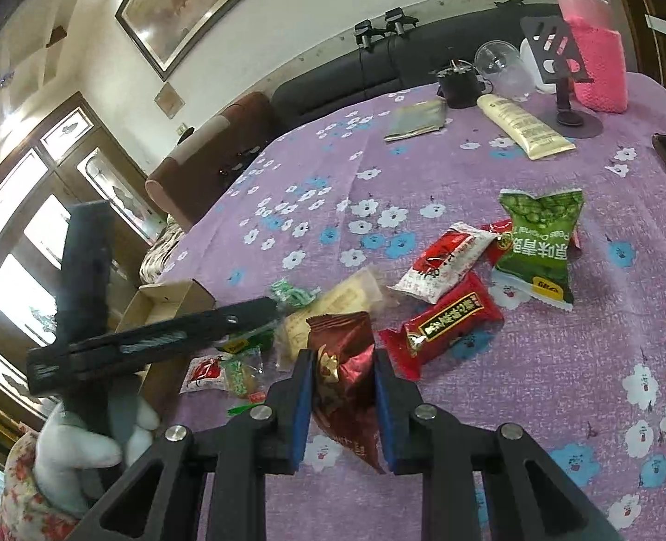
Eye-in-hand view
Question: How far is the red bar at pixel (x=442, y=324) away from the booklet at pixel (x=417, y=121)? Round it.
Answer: Roughly 0.32 m

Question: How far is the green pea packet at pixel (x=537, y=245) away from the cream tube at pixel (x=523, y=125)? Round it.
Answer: Roughly 0.18 m

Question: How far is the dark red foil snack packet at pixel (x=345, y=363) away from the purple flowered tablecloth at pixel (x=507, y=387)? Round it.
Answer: Roughly 0.08 m

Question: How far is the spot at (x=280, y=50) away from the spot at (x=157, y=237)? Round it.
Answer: Roughly 2.37 m

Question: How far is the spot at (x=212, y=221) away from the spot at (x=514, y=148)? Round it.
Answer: Roughly 0.48 m

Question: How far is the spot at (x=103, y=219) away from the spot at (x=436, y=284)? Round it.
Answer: Roughly 0.20 m

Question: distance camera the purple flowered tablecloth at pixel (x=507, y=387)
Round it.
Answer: Roughly 0.11 m

